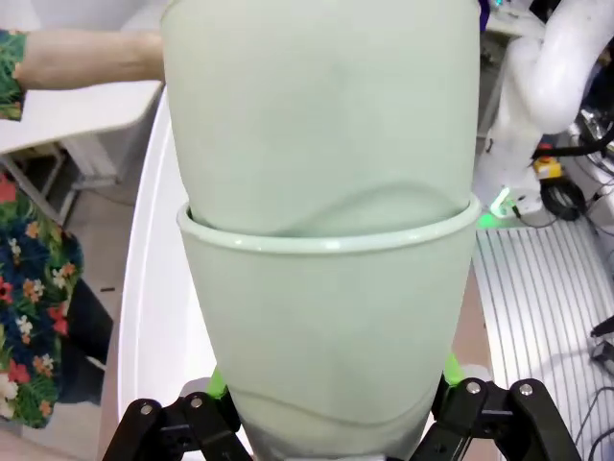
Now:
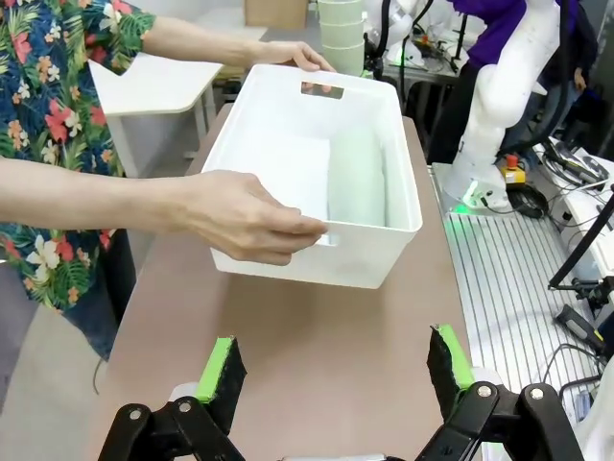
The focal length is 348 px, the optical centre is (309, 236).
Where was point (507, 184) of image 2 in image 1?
[541, 182]
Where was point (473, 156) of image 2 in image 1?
[505, 159]
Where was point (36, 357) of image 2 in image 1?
hidden
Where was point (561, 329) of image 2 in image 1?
[599, 370]
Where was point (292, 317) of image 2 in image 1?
hidden
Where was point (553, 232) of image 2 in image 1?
[591, 238]
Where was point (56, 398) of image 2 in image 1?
[69, 429]
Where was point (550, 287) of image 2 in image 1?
[593, 334]
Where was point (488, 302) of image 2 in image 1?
[522, 348]
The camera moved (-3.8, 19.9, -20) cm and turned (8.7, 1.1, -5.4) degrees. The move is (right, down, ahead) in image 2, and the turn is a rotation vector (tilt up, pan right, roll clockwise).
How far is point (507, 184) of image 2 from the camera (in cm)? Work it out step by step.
In image 1: (541, 182)
Lens distortion: too large to triangulate
Estimated depth ≈ 101.7 cm
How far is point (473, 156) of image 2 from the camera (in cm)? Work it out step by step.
In image 1: (505, 159)
Lens distortion: too large to triangulate
Estimated depth ≈ 88.4 cm
